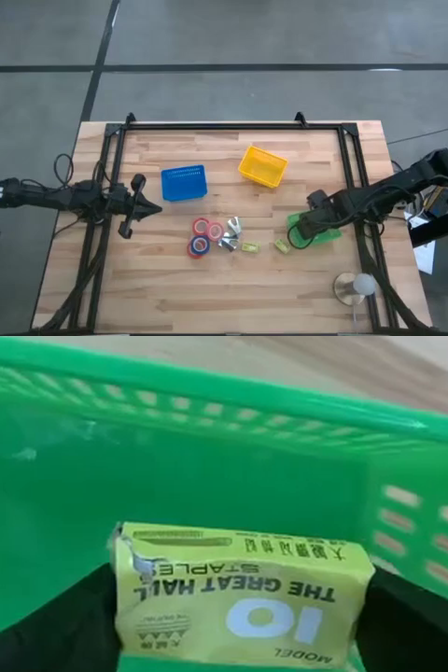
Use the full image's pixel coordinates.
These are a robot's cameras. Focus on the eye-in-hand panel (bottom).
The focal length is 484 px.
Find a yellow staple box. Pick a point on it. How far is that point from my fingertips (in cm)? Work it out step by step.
Where the fingertips would meet: pixel (249, 590), depth ≈ 10.9 cm
Yellow staple box: pixel (244, 598), depth ≈ 9.2 cm
Forward = object depth - fingertip depth = 9.2 - 10.9 = -1.7 cm
Right of the fingertips ≈ -0.2 cm
Down from the fingertips ≈ -0.1 cm
Straight-line distance = √(forward² + right² + down²) = √((-1.7)² + (-0.2)² + (-0.1)²) = 1.7 cm
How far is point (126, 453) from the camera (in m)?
0.147
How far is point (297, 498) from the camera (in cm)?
15.1
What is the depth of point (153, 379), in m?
0.089
